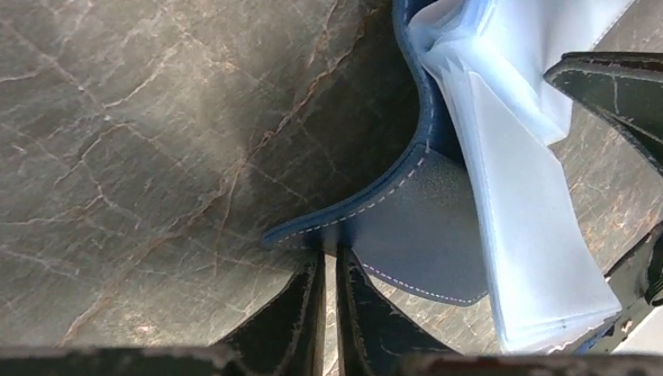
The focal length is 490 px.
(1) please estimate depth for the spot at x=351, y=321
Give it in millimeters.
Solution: 89 mm.
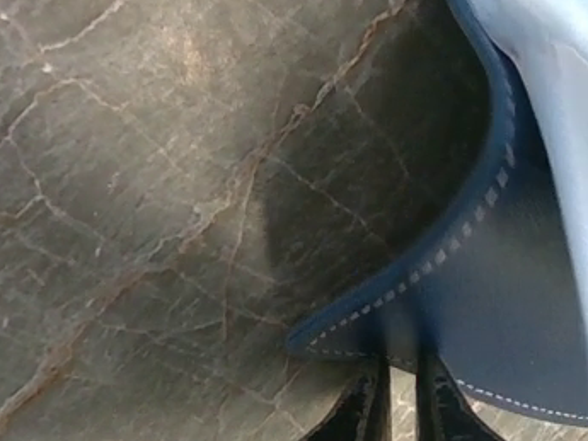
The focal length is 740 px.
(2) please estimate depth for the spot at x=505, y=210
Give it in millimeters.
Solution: 124 mm.
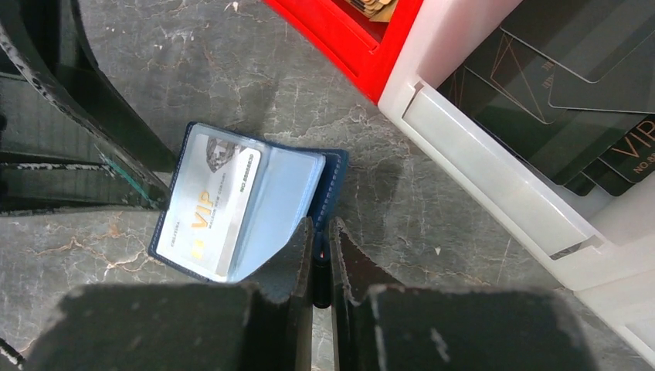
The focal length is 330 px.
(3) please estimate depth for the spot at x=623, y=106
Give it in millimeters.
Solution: 143 mm.
